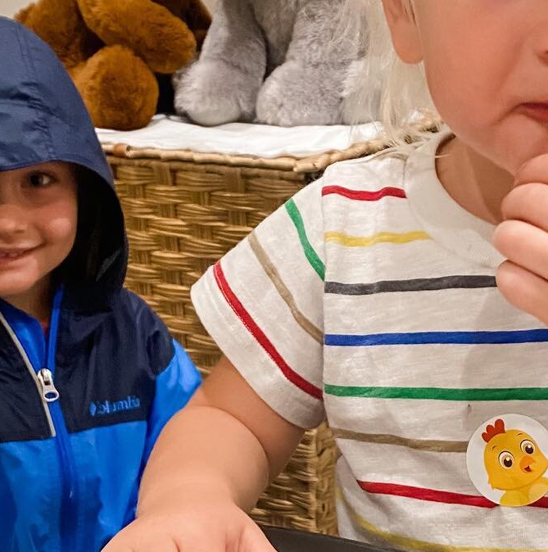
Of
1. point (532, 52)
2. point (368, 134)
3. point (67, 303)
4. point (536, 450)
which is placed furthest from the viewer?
point (368, 134)

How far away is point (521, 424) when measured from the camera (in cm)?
56

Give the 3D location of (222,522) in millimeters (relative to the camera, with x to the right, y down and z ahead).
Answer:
(-22, 108, 457)

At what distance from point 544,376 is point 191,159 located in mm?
613

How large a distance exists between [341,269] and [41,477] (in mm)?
307

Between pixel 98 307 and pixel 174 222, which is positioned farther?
pixel 174 222

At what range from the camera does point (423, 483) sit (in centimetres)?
59

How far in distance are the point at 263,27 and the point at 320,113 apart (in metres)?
0.15

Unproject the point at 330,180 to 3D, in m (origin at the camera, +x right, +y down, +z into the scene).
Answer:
(0.04, -0.06, 0.66)

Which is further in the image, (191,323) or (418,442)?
(191,323)

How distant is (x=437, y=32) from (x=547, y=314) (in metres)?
0.16

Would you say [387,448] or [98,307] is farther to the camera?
[98,307]

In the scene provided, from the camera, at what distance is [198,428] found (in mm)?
592

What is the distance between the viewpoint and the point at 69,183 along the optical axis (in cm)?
78

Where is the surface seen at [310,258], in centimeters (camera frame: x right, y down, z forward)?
(2, -1, 64)

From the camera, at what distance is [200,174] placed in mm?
1116

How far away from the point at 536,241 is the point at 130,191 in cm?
81

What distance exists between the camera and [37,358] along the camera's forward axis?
789 mm

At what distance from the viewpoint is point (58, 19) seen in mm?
1287

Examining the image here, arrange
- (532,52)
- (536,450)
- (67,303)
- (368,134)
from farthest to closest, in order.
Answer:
(368,134), (67,303), (536,450), (532,52)

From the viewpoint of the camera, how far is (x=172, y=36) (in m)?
1.24

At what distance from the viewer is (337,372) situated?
2.03 ft

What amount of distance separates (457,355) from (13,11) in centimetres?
126
